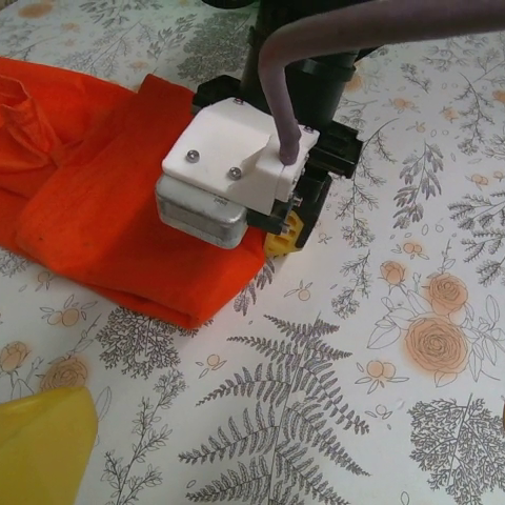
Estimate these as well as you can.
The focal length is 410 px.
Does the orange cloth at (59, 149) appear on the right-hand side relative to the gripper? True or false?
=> false
